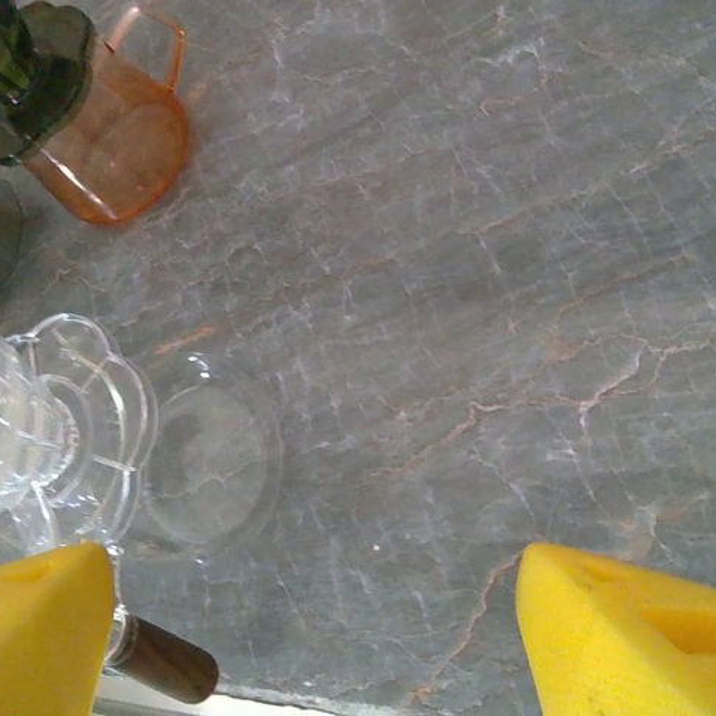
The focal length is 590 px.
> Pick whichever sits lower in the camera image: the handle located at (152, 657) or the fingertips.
the handle located at (152, 657)
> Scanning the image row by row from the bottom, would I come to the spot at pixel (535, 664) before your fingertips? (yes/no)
yes
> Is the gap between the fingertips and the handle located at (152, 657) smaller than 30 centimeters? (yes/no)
yes
